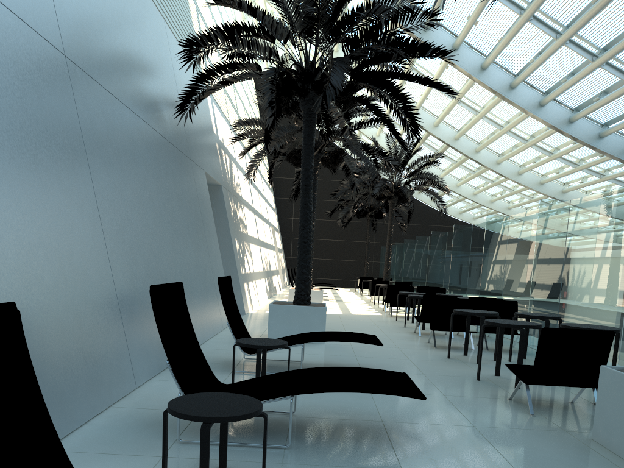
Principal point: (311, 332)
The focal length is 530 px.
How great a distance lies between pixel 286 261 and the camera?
112ft

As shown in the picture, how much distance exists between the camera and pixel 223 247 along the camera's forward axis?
13404mm

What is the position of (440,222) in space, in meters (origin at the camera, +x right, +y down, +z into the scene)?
(8.12, -7.01, 33.64)

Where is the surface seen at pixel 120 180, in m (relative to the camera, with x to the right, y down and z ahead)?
(-2.17, -1.73, 6.02)

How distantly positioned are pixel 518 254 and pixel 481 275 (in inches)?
40.4

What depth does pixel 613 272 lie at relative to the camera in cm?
745

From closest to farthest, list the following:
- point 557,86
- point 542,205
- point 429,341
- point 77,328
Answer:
point 77,328, point 542,205, point 429,341, point 557,86

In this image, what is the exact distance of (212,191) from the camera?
43.4 feet

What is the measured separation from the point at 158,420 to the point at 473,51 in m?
14.6

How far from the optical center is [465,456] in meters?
3.96

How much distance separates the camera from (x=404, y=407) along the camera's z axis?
526cm

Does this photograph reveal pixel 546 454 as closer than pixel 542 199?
Yes

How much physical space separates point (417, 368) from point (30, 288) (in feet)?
16.7

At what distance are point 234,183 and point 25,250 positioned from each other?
495 inches

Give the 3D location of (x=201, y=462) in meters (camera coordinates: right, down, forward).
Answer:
(-0.60, 0.70, 2.87)

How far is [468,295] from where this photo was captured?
47.5 ft

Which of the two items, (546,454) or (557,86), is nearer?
(546,454)

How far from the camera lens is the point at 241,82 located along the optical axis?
23.4m

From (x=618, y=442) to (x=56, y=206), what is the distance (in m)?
4.89

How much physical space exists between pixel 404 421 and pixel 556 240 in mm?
5781

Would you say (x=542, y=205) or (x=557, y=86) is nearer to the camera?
(x=542, y=205)

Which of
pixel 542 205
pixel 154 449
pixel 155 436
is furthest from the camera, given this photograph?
pixel 542 205

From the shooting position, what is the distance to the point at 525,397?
5.98 metres
